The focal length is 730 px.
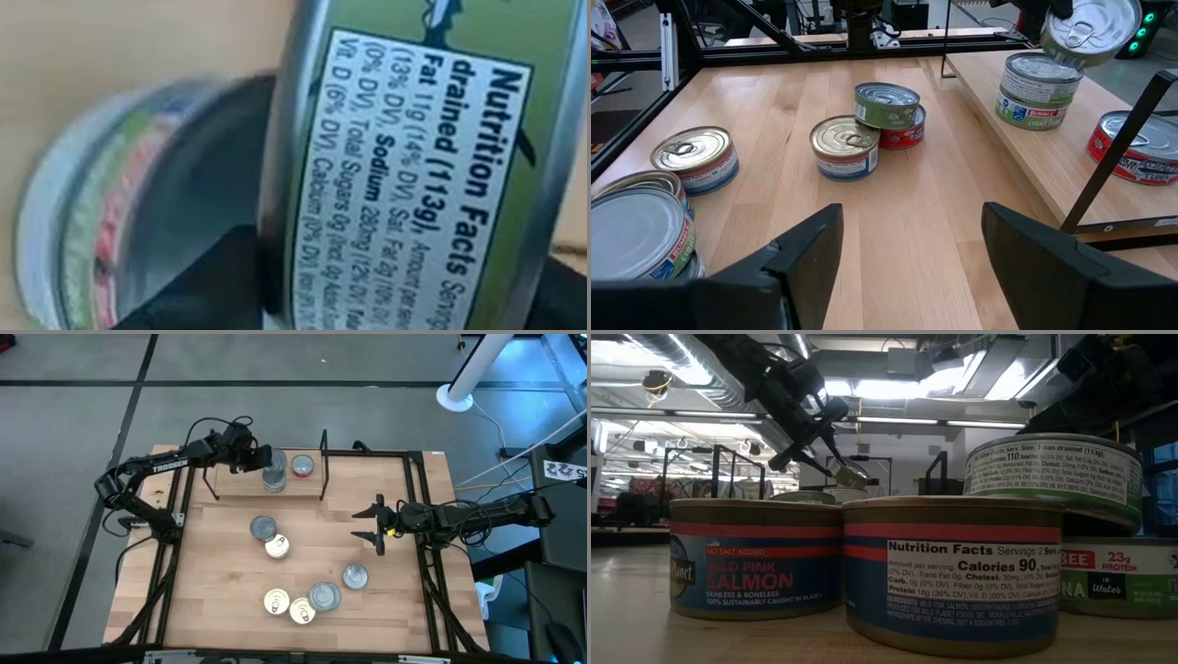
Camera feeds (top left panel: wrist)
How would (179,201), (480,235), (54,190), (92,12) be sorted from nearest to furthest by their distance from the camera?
(480,235), (179,201), (54,190), (92,12)

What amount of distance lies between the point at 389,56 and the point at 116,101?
0.109m

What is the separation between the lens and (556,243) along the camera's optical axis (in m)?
0.422

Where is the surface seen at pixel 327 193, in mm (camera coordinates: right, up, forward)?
(4, -3, 87)

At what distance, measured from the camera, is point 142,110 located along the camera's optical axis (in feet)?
0.517

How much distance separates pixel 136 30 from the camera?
0.635 feet

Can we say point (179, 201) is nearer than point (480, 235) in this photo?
No

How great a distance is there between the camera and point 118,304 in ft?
0.438

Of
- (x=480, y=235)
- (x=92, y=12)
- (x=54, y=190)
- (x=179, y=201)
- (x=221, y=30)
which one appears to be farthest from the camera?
(x=221, y=30)

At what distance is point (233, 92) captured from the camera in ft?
0.472

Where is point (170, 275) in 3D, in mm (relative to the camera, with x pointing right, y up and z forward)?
(-23, -21, 136)

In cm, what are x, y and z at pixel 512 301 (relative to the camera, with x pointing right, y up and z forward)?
(2.5, -1.6, 8.3)

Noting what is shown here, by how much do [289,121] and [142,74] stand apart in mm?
116

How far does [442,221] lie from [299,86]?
23 mm

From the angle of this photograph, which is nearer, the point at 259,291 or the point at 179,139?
the point at 259,291

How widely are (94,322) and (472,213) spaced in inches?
3.48

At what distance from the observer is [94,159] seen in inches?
6.07

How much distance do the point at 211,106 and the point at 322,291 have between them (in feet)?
0.195

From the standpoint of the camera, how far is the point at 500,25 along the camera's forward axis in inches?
3.14

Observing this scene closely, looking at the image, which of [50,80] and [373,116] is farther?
[50,80]

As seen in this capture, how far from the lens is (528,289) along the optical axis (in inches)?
3.22

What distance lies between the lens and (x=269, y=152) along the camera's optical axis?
0.091 m
